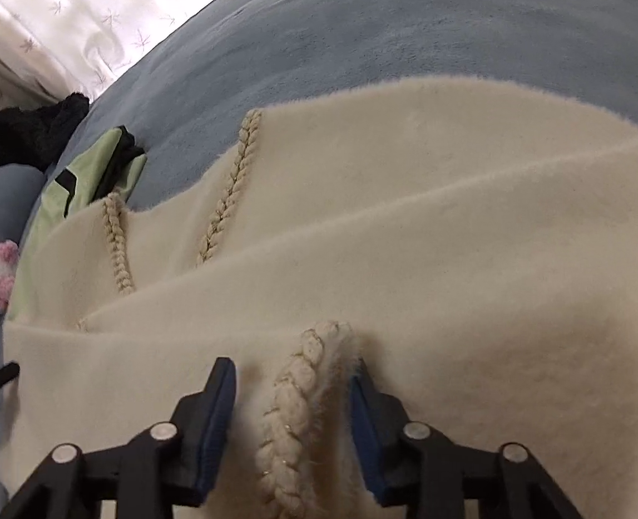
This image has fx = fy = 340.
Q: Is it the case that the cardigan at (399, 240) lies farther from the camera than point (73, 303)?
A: nope
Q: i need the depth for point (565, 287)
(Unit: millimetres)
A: ~97 millimetres
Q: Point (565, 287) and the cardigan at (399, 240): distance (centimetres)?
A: ~7.1 centimetres
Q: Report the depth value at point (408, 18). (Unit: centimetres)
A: ~23.5 centimetres
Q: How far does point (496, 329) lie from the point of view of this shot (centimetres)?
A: ~10.5 centimetres
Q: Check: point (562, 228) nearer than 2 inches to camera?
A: nope
